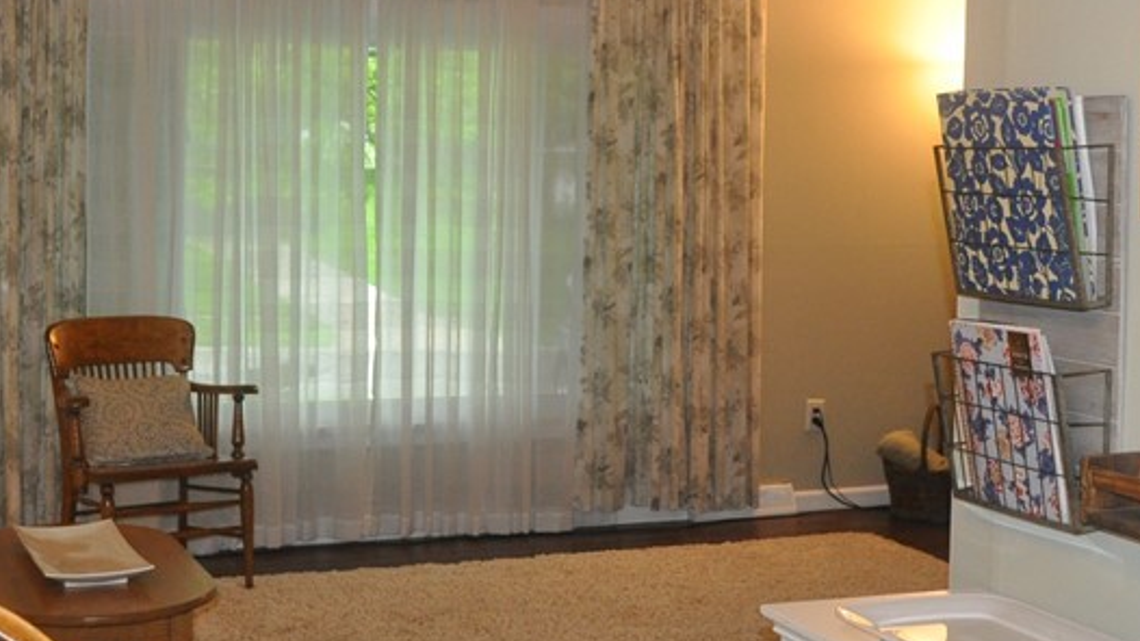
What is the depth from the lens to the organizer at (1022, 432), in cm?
265.4
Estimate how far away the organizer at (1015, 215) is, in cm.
266.4
